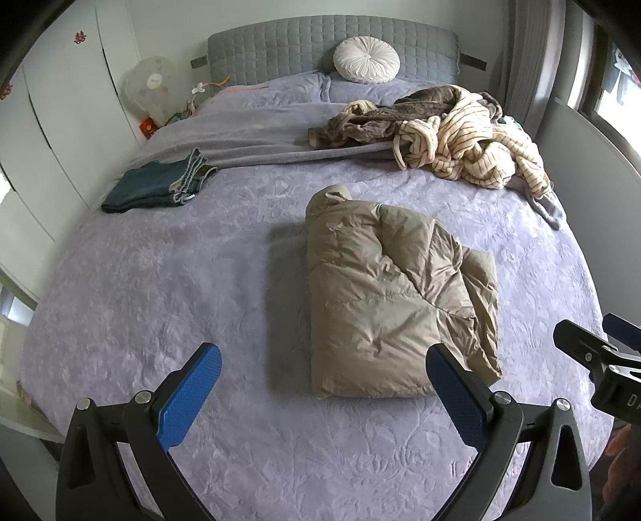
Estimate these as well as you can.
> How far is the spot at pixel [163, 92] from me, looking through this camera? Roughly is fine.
The z-distance from the camera to the spot at pixel [163, 92] is 123 centimetres.
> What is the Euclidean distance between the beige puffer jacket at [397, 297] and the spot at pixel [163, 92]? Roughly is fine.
Measured in 3D, the distance from the beige puffer jacket at [397, 297] to the spot at pixel [163, 92] is 213 centimetres.
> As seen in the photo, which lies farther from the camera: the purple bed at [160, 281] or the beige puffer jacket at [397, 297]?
Of the pair the purple bed at [160, 281] and the beige puffer jacket at [397, 297], the one farther out is the purple bed.
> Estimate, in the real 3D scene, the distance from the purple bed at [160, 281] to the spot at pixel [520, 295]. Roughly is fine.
The segment joining the purple bed at [160, 281] and the spot at pixel [520, 295] has a length of 77 centimetres.
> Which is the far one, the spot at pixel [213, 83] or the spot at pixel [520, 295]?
When the spot at pixel [213, 83] and the spot at pixel [520, 295] are compared by camera distance, the farther is the spot at pixel [213, 83].
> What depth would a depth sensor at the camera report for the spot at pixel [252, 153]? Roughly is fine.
The camera is separated from the spot at pixel [252, 153] by 70 centimetres.
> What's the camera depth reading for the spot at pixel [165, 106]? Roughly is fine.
As far as I can tell, the spot at pixel [165, 106] is 137 centimetres from the camera.
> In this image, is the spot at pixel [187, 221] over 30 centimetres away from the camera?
Yep.
